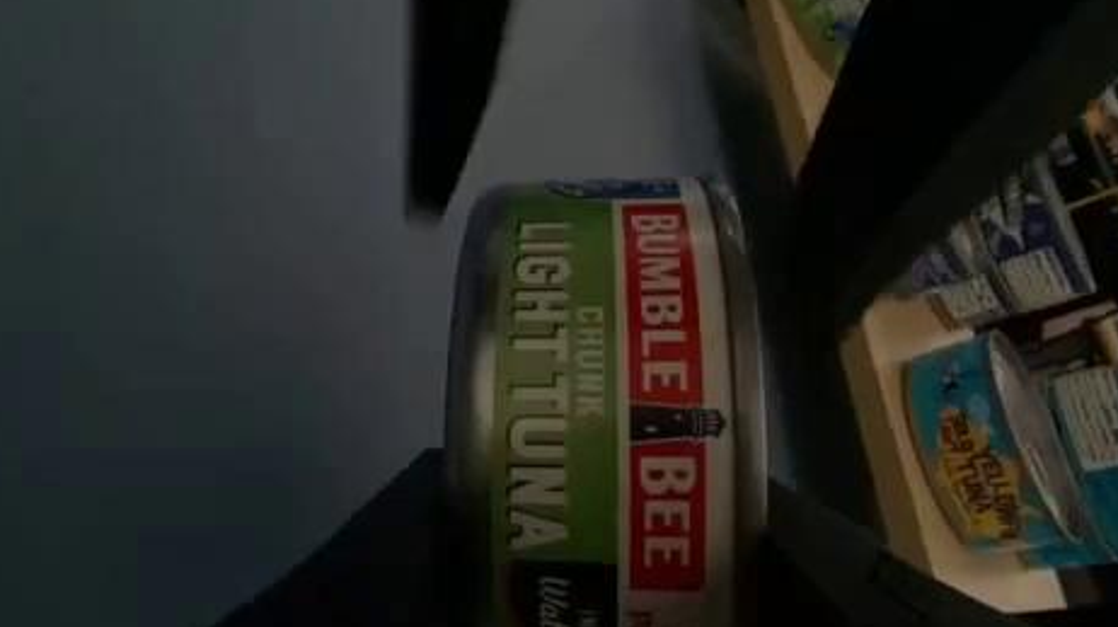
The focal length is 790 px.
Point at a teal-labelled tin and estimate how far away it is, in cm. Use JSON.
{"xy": [1000, 475], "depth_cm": 27.9}
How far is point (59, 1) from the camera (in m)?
0.150
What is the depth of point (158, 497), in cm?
13.3
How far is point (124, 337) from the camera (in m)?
0.138
